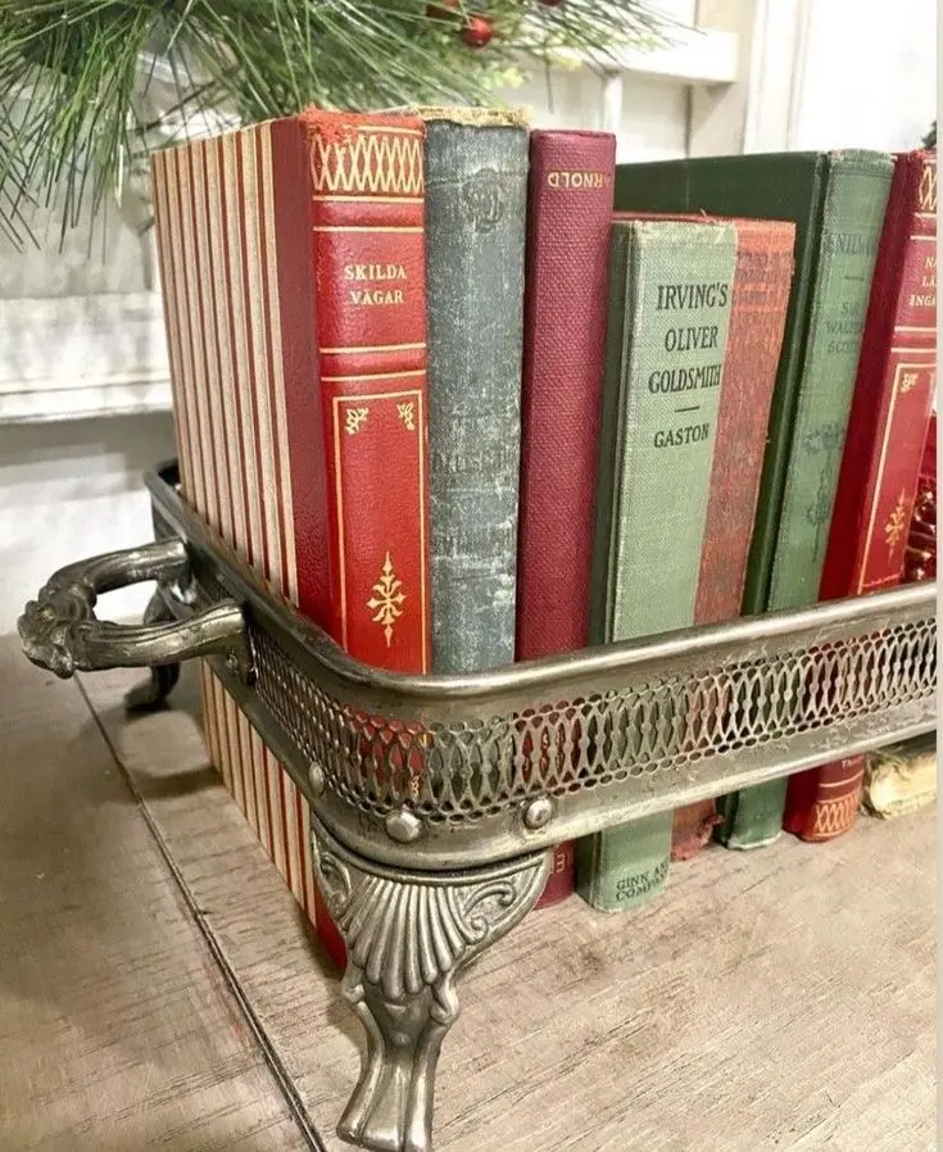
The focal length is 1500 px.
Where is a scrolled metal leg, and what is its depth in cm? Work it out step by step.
Location: (409, 974)
Opposite edges: (376, 1151), (430, 874)
Size in pixels = √((430 - 376)² + (1151 - 874)²) = 282 px
Physical size ≈ 6.7 cm
Distance = focal length · physical size / size in pixels = 1500 · 6.7 / 282 = 35.6 cm
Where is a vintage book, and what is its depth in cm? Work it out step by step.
Location: (307, 400)
Opposite edges: (294, 118), (339, 958)
Size in pixels = √((339 - 294)² + (958 - 118)²) = 841 px
Physical size ≈ 20.4 cm
Distance = focal length · physical size / size in pixels = 1500 · 20.4 / 841 = 36.4 cm
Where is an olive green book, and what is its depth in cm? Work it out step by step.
Location: (653, 482)
Opposite edges: (617, 908), (674, 226)
Size in pixels = √((674 - 617)² + (908 - 226)²) = 684 px
Physical size ≈ 17.3 cm
Distance = focal length · physical size / size in pixels = 1500 · 17.3 / 684 = 37.9 cm
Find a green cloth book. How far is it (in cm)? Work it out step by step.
Location: (805, 367)
Opposite edges: (774, 839), (794, 157)
Size in pixels = √((794 - 774)² + (839 - 157)²) = 682 px
Physical size ≈ 18.7 cm
Distance = focal length · physical size / size in pixels = 1500 · 18.7 / 682 = 41.1 cm
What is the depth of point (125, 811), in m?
0.479
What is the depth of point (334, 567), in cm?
35.8
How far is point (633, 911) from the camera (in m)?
0.433
